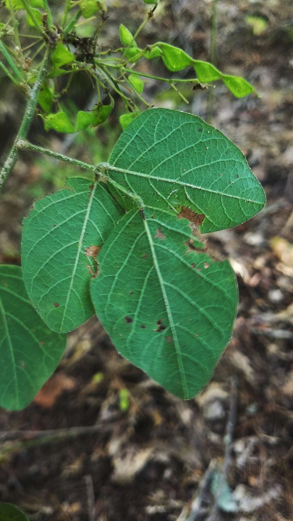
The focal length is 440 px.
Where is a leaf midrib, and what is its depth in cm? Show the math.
Pixel: (166, 310)
Edges: (145, 219), (187, 396)
Span in the image = sqrt((187 - 145)^2 + (396 - 219)^2) = 182 px
Actual span: about 6.0 cm
Depth = focal length * actual span / span in the image = 440 * 6.0 / 182 = 14.5 cm
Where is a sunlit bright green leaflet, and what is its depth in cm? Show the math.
Pixel: (164, 300)
Edges: (130, 211), (199, 391)
Span in the image = sqrt((199 - 130)^2 + (391 - 211)^2) = 193 px
Actual span: about 6.3 cm
Depth = focal length * actual span / span in the image = 440 * 6.3 / 193 = 14.4 cm
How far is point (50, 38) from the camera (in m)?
0.149
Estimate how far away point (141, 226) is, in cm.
14.7
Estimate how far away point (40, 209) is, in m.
0.149
